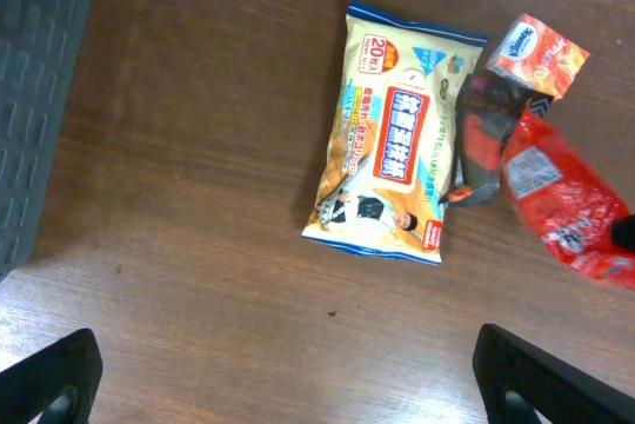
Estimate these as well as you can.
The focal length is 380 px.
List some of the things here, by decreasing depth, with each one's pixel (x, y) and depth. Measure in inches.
black snack packet: [489, 106]; 14.1 in
white blue snack bag: [385, 178]; 13.7 in

